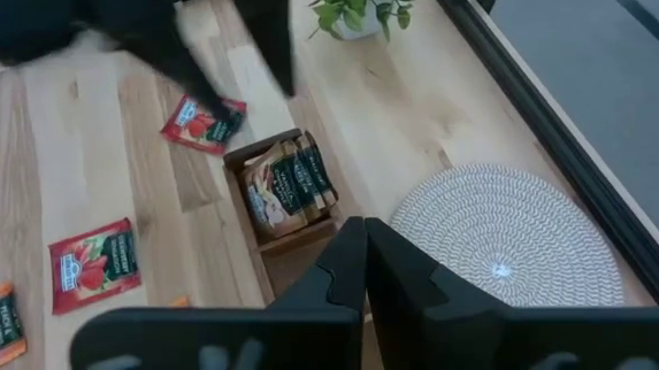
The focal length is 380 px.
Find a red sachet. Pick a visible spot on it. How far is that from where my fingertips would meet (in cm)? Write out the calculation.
Where the fingertips would meet: pixel (363, 229), depth ≈ 10.9 cm
Red sachet: pixel (92, 256), depth ≈ 33.3 cm
Ahead = object depth - fingertip depth = 33.3 - 10.9 = 22.4 cm
Right of the fingertips ≈ -22.1 cm
Down from the fingertips ≈ 6.3 cm
Total distance = √(ahead² + right² + down²) = √(22.4² + (-22.1)² + 6.3²) = 32.1 cm
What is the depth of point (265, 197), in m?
0.301
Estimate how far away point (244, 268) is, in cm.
33.1
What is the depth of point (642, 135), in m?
1.311
